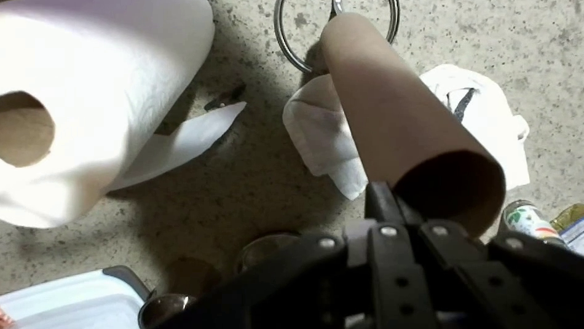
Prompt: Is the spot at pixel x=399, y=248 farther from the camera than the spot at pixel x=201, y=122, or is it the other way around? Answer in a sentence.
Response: Comparing the spot at pixel x=201, y=122 and the spot at pixel x=399, y=248, the more distant object is the spot at pixel x=201, y=122.

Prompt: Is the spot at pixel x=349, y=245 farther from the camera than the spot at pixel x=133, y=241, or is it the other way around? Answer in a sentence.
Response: Comparing the spot at pixel x=133, y=241 and the spot at pixel x=349, y=245, the more distant object is the spot at pixel x=133, y=241.

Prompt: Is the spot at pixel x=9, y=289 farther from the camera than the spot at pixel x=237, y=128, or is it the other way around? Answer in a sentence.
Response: Comparing the spot at pixel x=237, y=128 and the spot at pixel x=9, y=289, the more distant object is the spot at pixel x=9, y=289.

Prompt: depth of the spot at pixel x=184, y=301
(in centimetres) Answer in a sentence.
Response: The estimated depth of the spot at pixel x=184, y=301 from the camera is 61.2 cm.

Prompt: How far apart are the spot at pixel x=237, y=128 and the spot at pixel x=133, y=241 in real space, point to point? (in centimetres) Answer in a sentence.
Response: As the crow flies, the spot at pixel x=237, y=128 to the spot at pixel x=133, y=241 is 23.5 cm.

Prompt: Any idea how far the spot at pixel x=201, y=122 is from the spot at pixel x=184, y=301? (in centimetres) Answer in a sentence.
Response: The real-world distance between the spot at pixel x=201, y=122 and the spot at pixel x=184, y=301 is approximately 24.8 cm.

